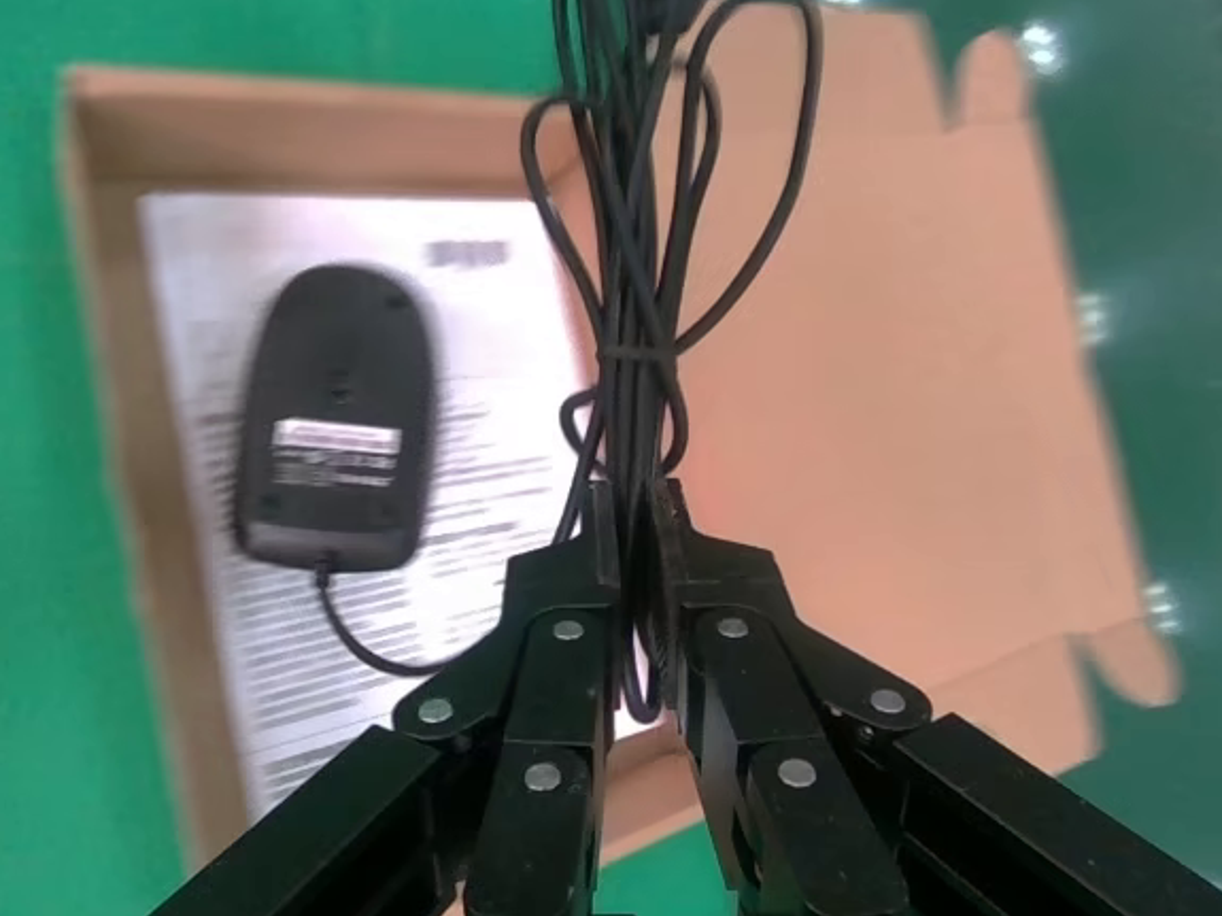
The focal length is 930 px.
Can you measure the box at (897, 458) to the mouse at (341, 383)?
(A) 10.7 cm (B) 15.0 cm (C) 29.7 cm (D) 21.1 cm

(D) 21.1 cm

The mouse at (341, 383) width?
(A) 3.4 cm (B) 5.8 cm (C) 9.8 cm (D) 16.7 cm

(B) 5.8 cm

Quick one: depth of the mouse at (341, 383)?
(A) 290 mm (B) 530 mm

(A) 290 mm

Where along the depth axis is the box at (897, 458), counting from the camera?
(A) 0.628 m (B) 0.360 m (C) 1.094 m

(B) 0.360 m

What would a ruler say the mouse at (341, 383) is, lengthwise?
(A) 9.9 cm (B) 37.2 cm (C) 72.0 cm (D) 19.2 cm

(A) 9.9 cm

